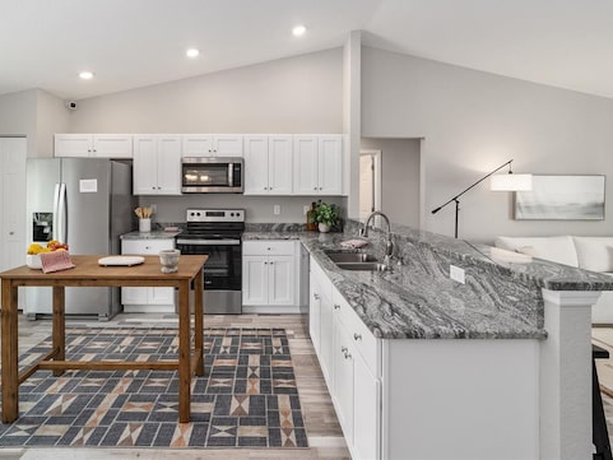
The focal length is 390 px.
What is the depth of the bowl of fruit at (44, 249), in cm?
247.1
